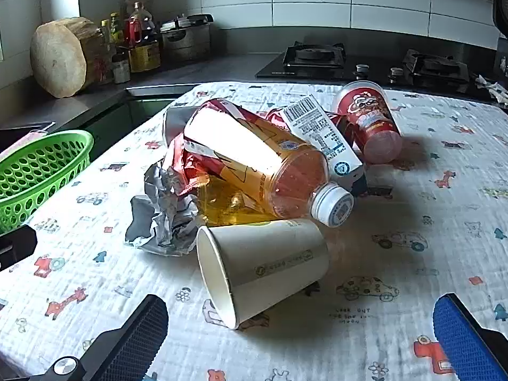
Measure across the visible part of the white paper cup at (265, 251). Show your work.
Actual size ≈ 10.0 cm
Opposite edges: (206, 284), (315, 225)
Size in the image = √((315 − 206)² + (284 − 225)²) = 124 px
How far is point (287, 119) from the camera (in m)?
0.341
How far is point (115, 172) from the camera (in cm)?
43.6
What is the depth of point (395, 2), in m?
1.110
